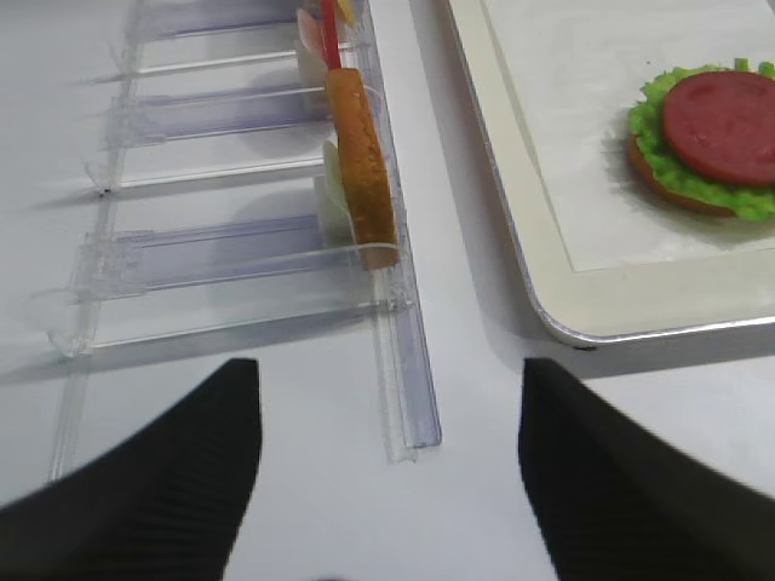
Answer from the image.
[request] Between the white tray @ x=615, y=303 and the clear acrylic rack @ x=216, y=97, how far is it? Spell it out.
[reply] twenty-nine centimetres
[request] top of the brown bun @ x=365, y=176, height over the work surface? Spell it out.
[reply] ten centimetres
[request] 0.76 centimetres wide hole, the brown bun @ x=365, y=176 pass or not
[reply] no
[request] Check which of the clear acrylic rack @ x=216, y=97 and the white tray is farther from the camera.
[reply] the clear acrylic rack
